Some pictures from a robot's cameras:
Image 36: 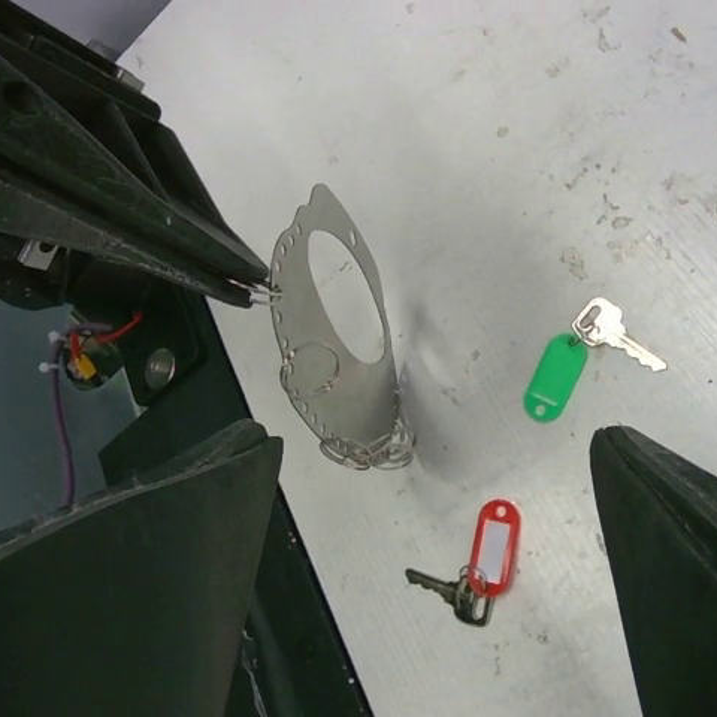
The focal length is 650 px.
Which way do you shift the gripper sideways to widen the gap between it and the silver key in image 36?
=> Left.
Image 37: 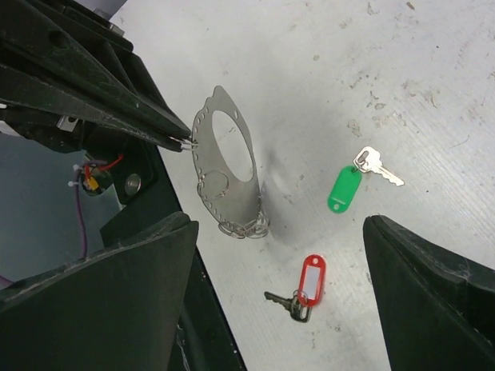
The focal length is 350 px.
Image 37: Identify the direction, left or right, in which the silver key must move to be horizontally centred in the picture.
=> Left.
